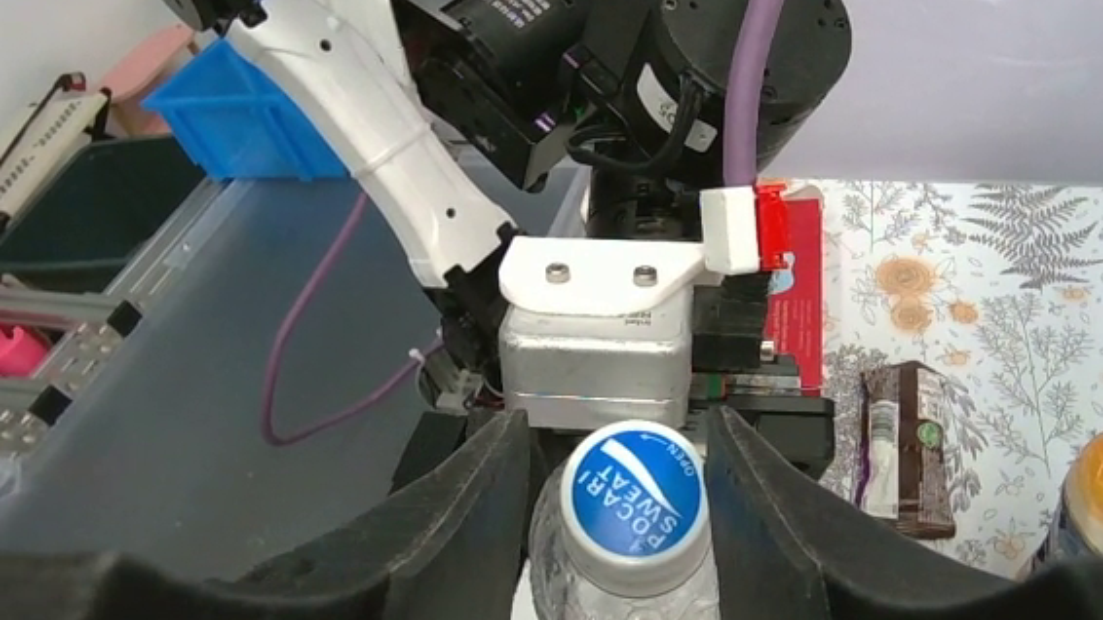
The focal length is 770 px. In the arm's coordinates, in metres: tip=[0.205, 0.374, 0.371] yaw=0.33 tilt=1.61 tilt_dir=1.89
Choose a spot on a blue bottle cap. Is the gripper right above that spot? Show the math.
Blue bottle cap: pixel (634, 478)
Where the gripper would land: (618, 428)
Error right in the picture: about 0.003 m
Error up in the picture: about -0.010 m
Picture right, in the arm's axes = (cos(yaw), sin(yaw)) = (cos(0.33), sin(0.33)) = (0.946, 0.324)
Picture up, in the arm's axes = (-sin(yaw), cos(yaw)) = (-0.324, 0.946)
Move = error right * picture right + error up * picture up = 0.003 * (0.946, 0.324) + (-0.010) * (-0.324, 0.946) = (0.006, -0.008) m
New position = tip + move = (0.205, 0.374) + (0.006, -0.008) = (0.211, 0.366) m
Length of the move = sqrt(0.006^2 + (-0.008)^2) = 0.010 m
Lined up (within 0.02 m)? 0.010 < 0.02, so yes
